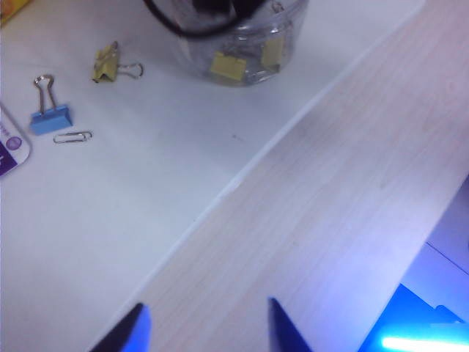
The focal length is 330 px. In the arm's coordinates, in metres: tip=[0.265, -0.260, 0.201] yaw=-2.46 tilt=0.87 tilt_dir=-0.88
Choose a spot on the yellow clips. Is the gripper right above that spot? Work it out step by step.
Yellow clips: pixel (228, 67)
Where the gripper would land: (228, 306)
Gap right in the image ≈ -0.004 m
Gap up in the image ≈ 0.177 m
Image right, in the arm's axes = (cos(yaw), sin(yaw)) = (cos(-2.46), sin(-2.46)) = (-0.777, -0.630)
Image up, in the arm's axes = (-sin(yaw), cos(yaw)) = (0.630, -0.777)
Move = gap right · image right + gap up · image up = -0.004 · (-0.777, -0.630) + 0.177 · (0.630, -0.777) = (0.115, -0.135) m
Target = tip + move = (0.265, -0.260) + (0.115, -0.135) = (0.380, -0.395) m
Length of the move = √(0.115² + (-0.135)²) = 0.177 m
Lined up (within 0.02 m)? 0.177 ≥ 0.02, so no
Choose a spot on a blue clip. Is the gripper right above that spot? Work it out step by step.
Blue clip: pixel (50, 119)
Where the gripper would land: (228, 306)
Gap right in the image ≈ -0.130 m
Gap up in the image ≈ 0.125 m
Image right, in the arm's axes = (cos(yaw), sin(yaw)) = (cos(-2.46), sin(-2.46)) = (-0.777, -0.630)
Image up, in the arm's axes = (-sin(yaw), cos(yaw)) = (0.630, -0.777)
Move = gap right · image right + gap up · image up = -0.130 · (-0.777, -0.630) + 0.125 · (0.630, -0.777) = (0.180, -0.015) m
Target = tip + move = (0.265, -0.260) + (0.180, -0.015) = (0.445, -0.275) m
Length of the move = √(0.180² + (-0.015)²) = 0.181 m
Lined up (within 0.02 m)? 0.181 ≥ 0.02, so no
